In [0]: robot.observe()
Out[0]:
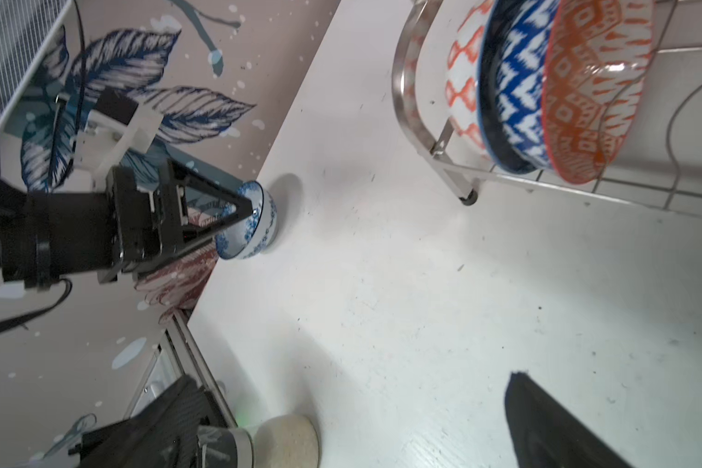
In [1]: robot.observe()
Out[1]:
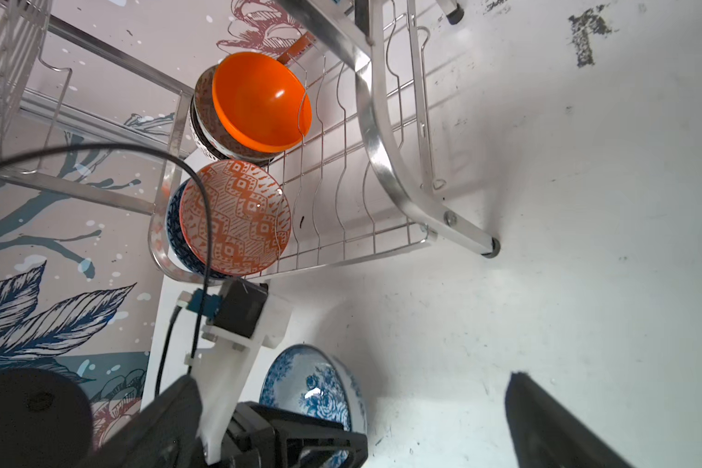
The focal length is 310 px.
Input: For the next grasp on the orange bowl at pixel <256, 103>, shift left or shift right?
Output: Left, judging by the image.
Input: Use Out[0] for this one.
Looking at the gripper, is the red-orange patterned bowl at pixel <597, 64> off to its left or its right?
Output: I'm going with right.
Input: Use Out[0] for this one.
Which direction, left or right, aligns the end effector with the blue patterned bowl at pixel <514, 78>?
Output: Should be right.
